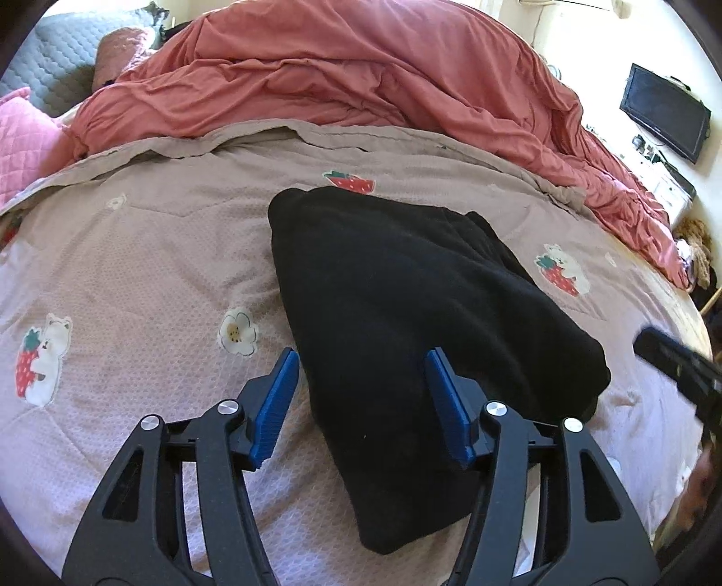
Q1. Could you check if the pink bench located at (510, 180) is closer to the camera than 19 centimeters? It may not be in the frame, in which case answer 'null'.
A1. null

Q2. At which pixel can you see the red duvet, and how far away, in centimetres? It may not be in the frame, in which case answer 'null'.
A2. (361, 77), 40 centimeters

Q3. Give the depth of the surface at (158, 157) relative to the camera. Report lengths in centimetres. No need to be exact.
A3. 31 centimeters

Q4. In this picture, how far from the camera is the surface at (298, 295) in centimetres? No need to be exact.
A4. 15 centimeters

